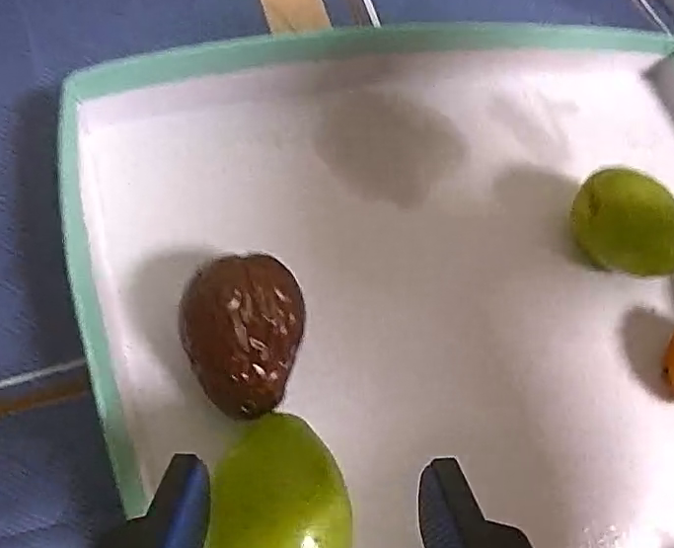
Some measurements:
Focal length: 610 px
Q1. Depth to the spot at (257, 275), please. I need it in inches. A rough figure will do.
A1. 6

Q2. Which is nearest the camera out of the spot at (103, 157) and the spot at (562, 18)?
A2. spot at (103, 157)

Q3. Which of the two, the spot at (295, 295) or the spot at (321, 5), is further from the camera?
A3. spot at (321, 5)

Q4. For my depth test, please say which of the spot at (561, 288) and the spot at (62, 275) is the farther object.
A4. spot at (561, 288)

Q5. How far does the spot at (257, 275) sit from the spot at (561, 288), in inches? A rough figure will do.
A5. 5

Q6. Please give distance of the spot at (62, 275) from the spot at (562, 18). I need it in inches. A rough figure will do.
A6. 10

